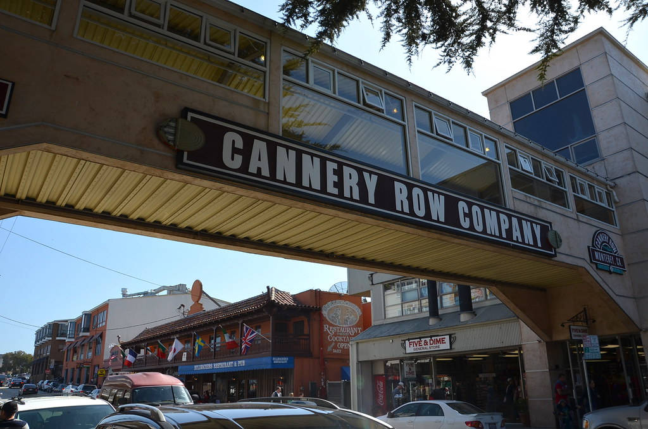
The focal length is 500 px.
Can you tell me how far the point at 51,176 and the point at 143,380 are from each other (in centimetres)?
789

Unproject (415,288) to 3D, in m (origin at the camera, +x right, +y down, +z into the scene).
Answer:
(4.38, 3.53, 24.08)

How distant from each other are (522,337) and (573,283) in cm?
282

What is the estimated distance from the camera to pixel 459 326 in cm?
2019

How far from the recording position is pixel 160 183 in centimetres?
768

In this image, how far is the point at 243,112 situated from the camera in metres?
8.23

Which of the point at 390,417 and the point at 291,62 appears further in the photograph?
the point at 390,417

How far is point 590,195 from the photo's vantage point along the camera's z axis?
16.7 meters

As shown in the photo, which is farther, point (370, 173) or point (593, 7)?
point (370, 173)

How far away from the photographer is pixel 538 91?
22.1 meters

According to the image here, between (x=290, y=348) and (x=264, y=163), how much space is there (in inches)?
889

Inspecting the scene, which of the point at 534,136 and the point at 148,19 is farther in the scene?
the point at 534,136

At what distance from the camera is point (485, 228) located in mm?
11492

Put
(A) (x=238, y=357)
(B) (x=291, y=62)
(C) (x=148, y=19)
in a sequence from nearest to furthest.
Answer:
(C) (x=148, y=19), (B) (x=291, y=62), (A) (x=238, y=357)

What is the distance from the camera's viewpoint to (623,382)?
17141 mm

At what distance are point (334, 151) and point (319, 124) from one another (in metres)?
0.58

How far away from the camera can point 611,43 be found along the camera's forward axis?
67.4 ft

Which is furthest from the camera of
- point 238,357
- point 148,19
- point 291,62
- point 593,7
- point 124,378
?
point 238,357

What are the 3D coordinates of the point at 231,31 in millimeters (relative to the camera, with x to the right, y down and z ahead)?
(-1603, -3178, 8750)

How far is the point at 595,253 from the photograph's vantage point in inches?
610

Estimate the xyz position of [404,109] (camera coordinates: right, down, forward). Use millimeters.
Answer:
(1761, -2303, 11055)

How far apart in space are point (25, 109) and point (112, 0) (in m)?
2.43

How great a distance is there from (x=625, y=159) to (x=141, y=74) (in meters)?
17.9
